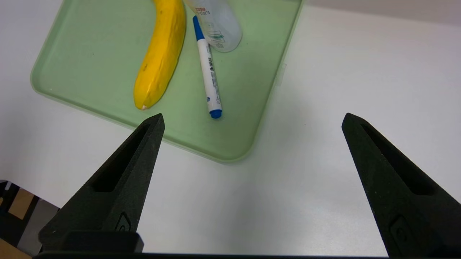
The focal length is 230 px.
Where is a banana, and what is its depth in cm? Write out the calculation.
Pixel: (165, 46)
Endpoints: (147, 51), (177, 58)
Span in pixels = sqrt((177 - 147)^2 + (58 - 51)^2) = 31 px
True span: about 3.9 cm
Distance = focal length * true span / span in pixels = 230 * 3.9 / 31 = 28.9 cm
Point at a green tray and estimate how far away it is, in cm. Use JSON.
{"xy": [84, 75], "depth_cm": 36.0}
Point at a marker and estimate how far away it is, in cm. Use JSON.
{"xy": [215, 109], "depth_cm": 28.4}
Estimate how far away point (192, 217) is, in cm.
28.5
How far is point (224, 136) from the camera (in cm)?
29.2
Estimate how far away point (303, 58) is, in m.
0.289
